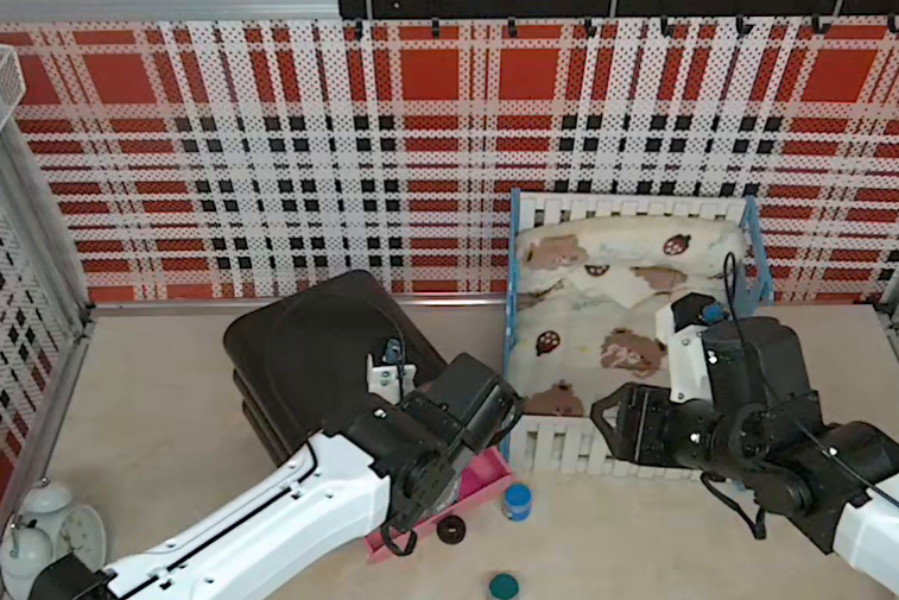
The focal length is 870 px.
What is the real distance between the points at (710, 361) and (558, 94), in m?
0.525
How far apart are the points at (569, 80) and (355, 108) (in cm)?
25.8
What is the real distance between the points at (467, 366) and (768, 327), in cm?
22.1
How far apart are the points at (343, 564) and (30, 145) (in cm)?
65.7
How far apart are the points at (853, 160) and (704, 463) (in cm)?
62.8
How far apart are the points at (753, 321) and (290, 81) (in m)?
0.640
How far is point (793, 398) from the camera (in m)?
0.613
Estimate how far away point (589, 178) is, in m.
1.143
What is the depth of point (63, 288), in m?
1.212
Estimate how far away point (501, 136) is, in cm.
108.9
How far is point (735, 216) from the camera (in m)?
1.058
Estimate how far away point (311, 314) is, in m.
0.983
